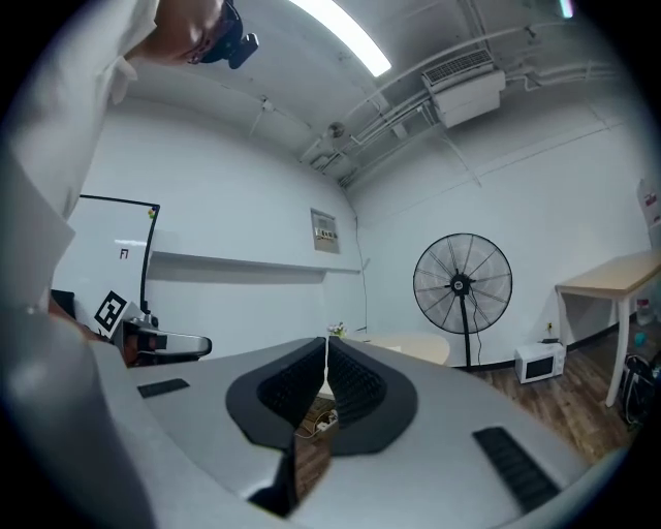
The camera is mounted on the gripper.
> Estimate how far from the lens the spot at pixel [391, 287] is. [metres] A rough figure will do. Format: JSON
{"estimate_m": 2.05}
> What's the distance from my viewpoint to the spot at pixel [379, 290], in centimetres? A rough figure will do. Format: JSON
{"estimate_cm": 217}
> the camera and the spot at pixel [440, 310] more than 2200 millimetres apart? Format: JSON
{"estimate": false}
